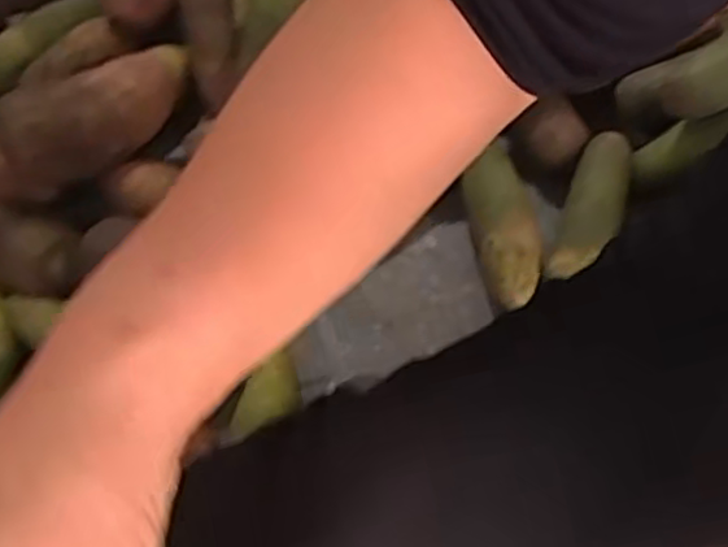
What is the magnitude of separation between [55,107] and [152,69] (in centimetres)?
10.5

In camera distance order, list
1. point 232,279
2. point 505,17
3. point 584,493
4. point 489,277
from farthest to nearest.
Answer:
1. point 489,277
2. point 584,493
3. point 505,17
4. point 232,279

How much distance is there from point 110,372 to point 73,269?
0.57 metres

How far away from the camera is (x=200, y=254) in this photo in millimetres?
215

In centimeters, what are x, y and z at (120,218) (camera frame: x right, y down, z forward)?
(-21.3, -4.6, 74.5)

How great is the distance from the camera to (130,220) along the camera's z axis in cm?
75.2

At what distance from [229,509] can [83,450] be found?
0.10 m

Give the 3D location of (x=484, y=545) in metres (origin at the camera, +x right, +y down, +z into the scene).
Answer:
(0.048, 0.108, 0.306)

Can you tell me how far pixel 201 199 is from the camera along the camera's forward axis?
22.6 centimetres

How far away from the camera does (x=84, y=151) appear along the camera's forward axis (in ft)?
2.47

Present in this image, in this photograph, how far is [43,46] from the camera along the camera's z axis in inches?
34.99

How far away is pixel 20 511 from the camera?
7.32 inches

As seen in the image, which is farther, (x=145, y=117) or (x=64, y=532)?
(x=145, y=117)

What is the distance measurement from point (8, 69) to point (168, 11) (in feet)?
0.58

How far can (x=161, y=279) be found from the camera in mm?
209

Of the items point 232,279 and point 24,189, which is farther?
point 24,189

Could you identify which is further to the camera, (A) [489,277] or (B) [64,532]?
(A) [489,277]

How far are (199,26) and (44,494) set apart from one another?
2.403 ft

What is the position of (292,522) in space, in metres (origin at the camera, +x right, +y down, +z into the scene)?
(-0.026, 0.091, 0.289)

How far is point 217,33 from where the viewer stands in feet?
2.76

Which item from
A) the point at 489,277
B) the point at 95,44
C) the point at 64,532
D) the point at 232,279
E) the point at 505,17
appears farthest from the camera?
the point at 95,44

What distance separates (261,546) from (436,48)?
0.588 ft

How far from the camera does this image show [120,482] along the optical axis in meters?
0.19
